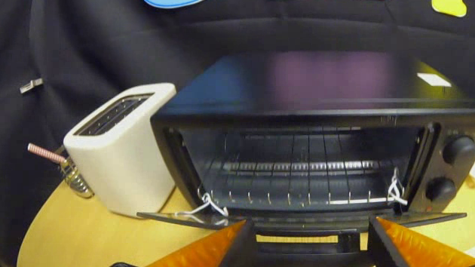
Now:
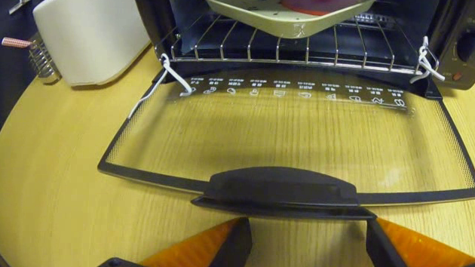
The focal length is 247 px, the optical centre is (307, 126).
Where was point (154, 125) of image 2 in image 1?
hidden
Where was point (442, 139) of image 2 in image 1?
hidden
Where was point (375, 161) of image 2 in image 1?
out of view
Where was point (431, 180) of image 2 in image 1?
out of view
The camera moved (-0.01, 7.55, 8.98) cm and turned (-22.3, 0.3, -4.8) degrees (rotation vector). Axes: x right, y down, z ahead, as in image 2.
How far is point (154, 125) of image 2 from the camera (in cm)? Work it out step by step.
Match in image 1: hidden, so can't triangulate
Depth ≈ 19.5 cm
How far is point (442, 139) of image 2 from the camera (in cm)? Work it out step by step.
Match in image 1: hidden, so can't triangulate
Depth ≈ 20.0 cm
